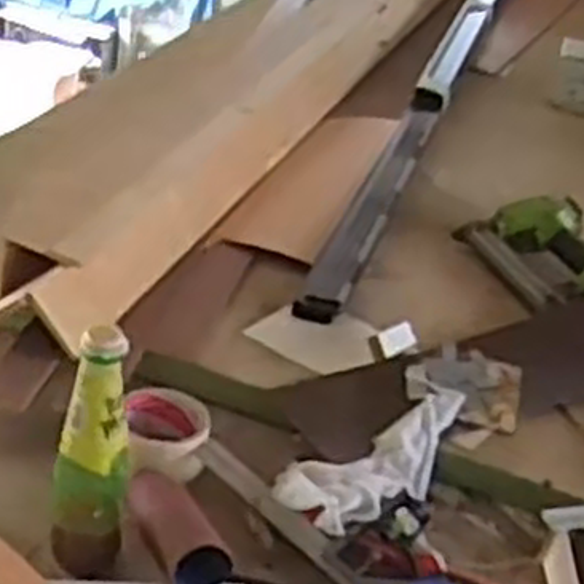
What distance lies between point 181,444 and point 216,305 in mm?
244

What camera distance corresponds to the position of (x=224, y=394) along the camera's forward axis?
111.7 cm

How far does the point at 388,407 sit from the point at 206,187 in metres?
0.44

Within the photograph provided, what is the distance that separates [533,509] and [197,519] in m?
0.32

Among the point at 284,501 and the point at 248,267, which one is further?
the point at 248,267

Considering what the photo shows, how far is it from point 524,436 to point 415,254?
12.20 inches

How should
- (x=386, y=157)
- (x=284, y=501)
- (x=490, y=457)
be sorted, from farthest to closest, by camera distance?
(x=386, y=157) > (x=490, y=457) > (x=284, y=501)

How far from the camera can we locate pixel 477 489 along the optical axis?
109.7cm

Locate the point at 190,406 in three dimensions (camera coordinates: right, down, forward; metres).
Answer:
(-0.095, 0.107, 1.086)

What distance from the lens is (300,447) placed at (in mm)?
1071

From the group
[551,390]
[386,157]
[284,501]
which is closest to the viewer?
[284,501]

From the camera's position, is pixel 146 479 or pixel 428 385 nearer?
pixel 146 479

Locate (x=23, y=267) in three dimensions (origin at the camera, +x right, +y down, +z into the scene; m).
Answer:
(-0.266, -0.024, 1.153)

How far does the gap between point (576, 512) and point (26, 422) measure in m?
0.50

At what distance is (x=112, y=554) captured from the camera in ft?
3.09

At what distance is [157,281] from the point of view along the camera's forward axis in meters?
1.26

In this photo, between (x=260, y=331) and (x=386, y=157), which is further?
(x=386, y=157)

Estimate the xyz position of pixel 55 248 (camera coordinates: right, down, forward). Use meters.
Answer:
(-0.235, -0.043, 1.157)

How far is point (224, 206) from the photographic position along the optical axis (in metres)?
1.43

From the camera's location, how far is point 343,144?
1666 mm

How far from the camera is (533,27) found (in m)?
2.52

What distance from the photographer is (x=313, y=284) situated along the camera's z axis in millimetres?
1301

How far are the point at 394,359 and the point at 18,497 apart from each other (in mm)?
428
